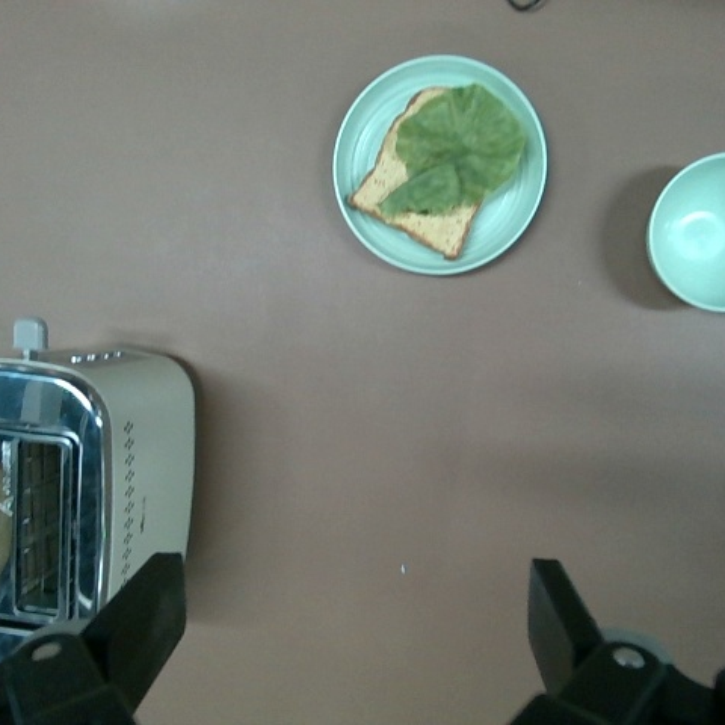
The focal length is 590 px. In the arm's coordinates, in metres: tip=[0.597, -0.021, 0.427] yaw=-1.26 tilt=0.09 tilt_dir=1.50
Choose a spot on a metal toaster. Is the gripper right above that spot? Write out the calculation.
Metal toaster: pixel (85, 429)
Spot straight below the gripper: (420, 407)
Error right in the picture ~ -0.245 m
Error up in the picture ~ 0.005 m (as if seen from straight overhead; perspective puts the point's pixel below the landing spot)
Picture right, in the arm's axes = (cos(yaw), sin(yaw)) = (cos(-1.26), sin(-1.26)) = (0.306, -0.952)
Picture up, in the arm's axes = (-sin(yaw), cos(yaw)) = (0.952, 0.306)
Move = error right * picture right + error up * picture up = -0.245 * (0.306, -0.952) + 0.005 * (0.952, 0.306) = (-0.070, 0.235) m
Target = tip + move = (0.597, -0.021) + (-0.070, 0.235) = (0.527, 0.214) m
Length of the move = sqrt((-0.070)**2 + 0.235**2) = 0.245 m
Lined up (within 0.02 m)? 0.245 >= 0.02, so no
